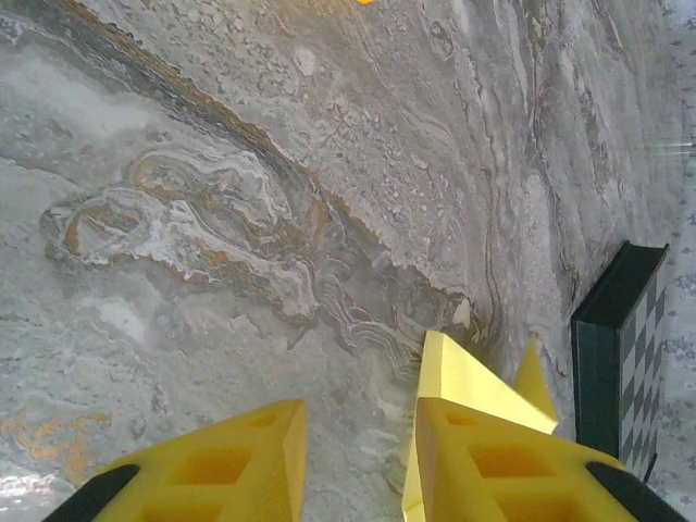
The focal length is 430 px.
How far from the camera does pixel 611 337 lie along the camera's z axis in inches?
15.76

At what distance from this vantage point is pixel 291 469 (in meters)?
0.077

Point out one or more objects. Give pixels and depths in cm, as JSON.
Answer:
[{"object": "checkered board", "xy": [625, 348], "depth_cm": 41.5}]

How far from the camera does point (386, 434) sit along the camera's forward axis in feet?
0.776

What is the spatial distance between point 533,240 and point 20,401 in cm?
32.2

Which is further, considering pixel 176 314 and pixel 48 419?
pixel 176 314

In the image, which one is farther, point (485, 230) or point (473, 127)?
point (485, 230)

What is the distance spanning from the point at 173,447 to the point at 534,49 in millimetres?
325

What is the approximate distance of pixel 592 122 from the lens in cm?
38.6

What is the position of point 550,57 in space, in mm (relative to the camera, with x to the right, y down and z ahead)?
(145, -151, 311)

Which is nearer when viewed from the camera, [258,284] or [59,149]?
[59,149]

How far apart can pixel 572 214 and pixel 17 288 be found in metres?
0.396

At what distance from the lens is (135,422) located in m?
0.141

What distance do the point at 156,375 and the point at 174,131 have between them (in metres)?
0.081

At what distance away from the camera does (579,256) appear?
40.9 centimetres

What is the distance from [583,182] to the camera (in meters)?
0.390

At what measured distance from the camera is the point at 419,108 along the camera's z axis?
0.713 feet

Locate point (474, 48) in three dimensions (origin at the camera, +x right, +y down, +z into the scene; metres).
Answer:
(0.070, -0.122, 0.243)
